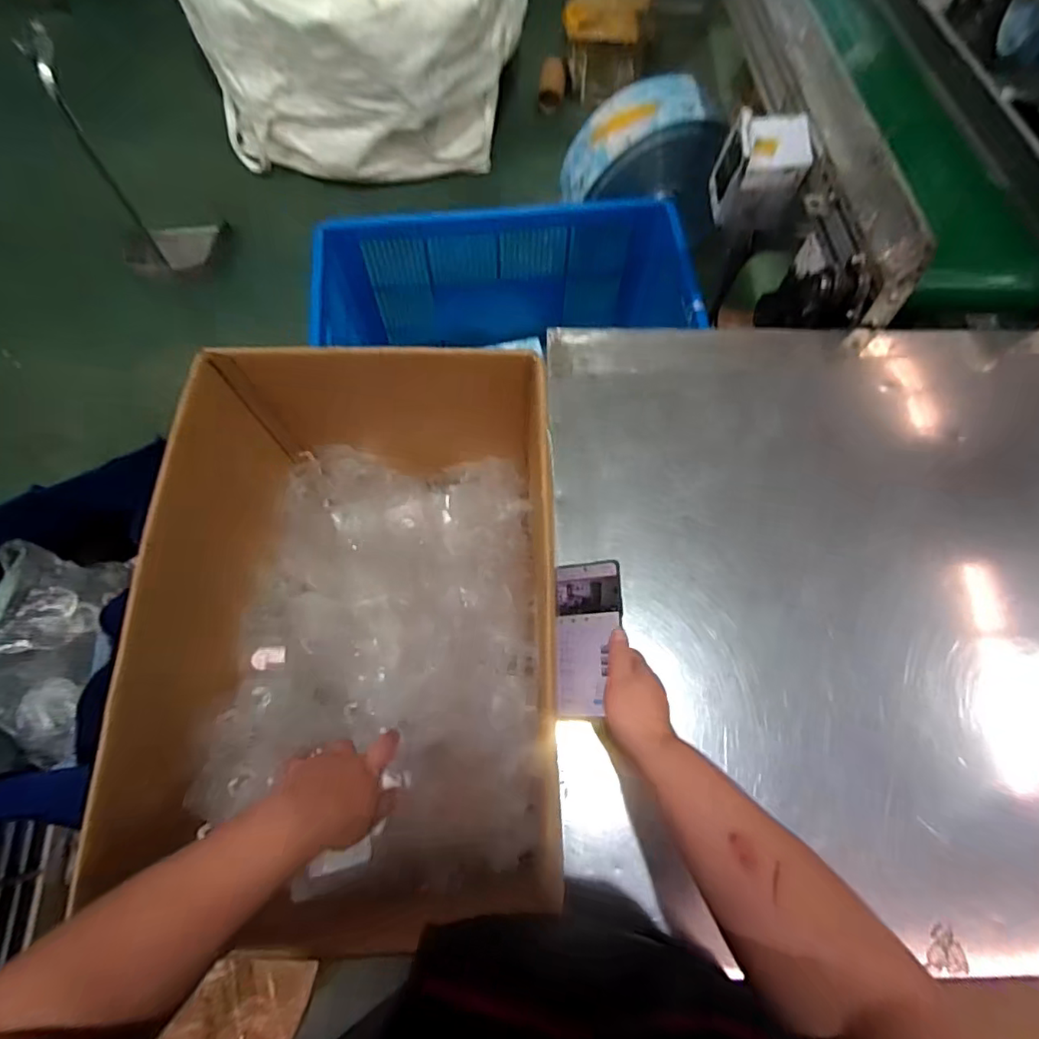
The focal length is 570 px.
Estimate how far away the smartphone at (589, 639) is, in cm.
60.6
